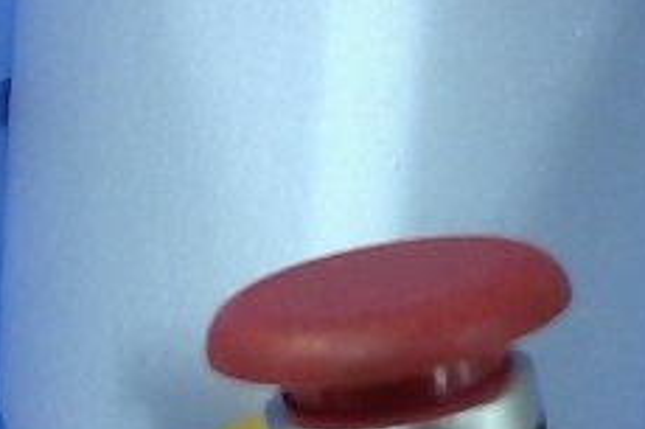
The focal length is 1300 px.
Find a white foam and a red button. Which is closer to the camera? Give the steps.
White foam: pixel (276, 71), depth ≈ 31.5 cm
Red button: pixel (394, 326), depth ≈ 14.0 cm
Comparison: 14.0 < 31.5
Closer to the camera: red button
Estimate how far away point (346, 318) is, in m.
0.142
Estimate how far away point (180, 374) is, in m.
0.322
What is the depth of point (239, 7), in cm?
31.2
